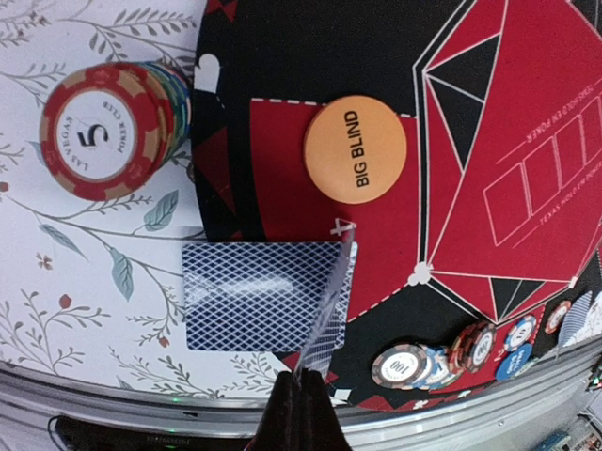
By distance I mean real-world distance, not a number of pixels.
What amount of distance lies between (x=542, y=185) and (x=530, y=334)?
161mm

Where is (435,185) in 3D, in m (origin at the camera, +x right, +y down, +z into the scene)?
(0.071, -0.019, 0.155)

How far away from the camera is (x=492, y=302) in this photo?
20.3 cm

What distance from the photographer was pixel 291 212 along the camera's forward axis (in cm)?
14.5

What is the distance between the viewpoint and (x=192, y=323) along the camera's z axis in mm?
147

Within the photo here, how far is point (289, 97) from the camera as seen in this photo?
125mm

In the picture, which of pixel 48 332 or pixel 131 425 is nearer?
pixel 48 332

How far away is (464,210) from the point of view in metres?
0.165

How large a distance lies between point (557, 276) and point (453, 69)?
213mm

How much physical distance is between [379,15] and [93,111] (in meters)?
0.119

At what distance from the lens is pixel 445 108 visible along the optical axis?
0.140m

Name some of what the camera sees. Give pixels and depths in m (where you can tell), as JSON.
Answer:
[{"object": "blue-backed playing card", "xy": [326, 315]}, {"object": "orange BIG BLIND button", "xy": [356, 148], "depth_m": 0.136}]

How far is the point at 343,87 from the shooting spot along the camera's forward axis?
0.420 feet

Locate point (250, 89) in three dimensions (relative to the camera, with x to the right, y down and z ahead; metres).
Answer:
(-0.019, -0.052, 0.119)

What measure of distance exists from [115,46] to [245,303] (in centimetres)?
12.9

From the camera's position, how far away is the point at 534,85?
0.144 m

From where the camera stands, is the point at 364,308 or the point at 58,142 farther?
the point at 364,308

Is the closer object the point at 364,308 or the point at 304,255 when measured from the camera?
the point at 304,255
